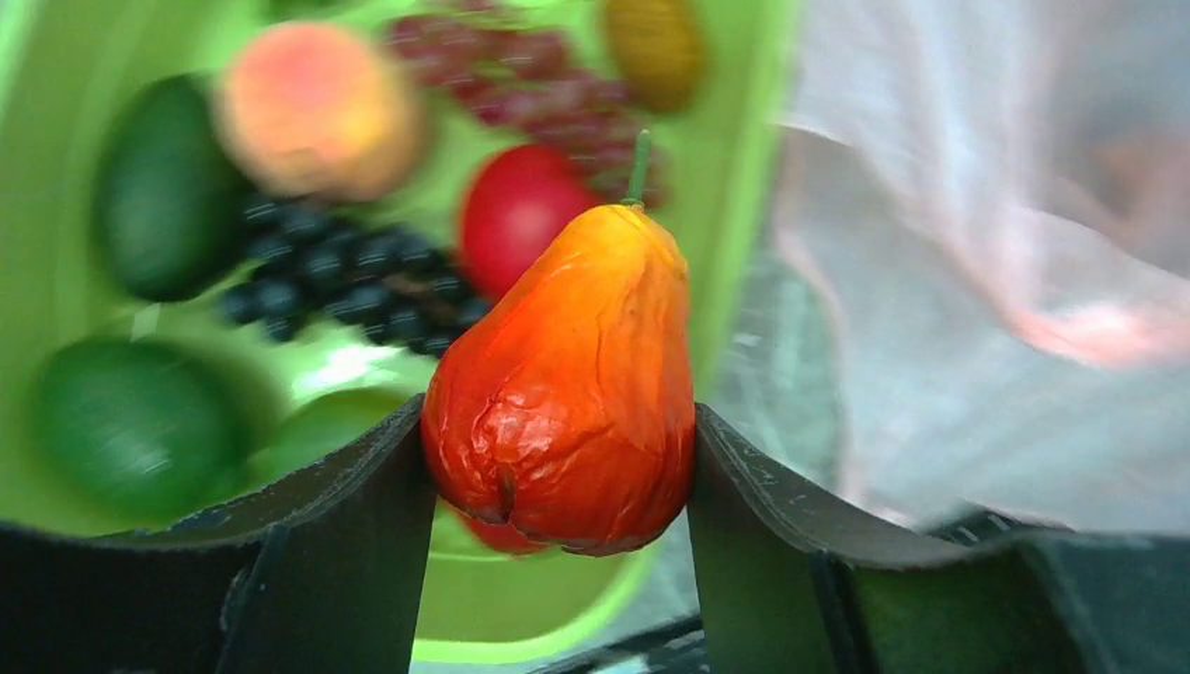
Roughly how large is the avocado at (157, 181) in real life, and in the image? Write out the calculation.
Real span ≈ 7.7 cm
Opposite edges: (125, 112), (207, 284)
Span in the image = √((207 − 125)² + (284 − 112)²) = 191 px
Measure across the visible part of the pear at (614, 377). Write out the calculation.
Real span ≈ 5.0 cm
Opposite edges: (513, 286), (692, 448)
Span in the image = √((692 − 513)² + (448 − 286)²) = 241 px
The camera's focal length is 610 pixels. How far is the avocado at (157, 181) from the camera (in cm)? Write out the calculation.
Depth = focal length × real span / span in the image = 610 × 7.7 / 191 = 24.6 cm
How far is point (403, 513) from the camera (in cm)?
10.3
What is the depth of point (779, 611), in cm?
6.9
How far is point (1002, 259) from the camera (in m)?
0.361
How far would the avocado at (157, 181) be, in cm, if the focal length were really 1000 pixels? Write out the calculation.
Depth = focal length × real span / span in the image = 1000 × 7.7 / 191 = 40.3 cm
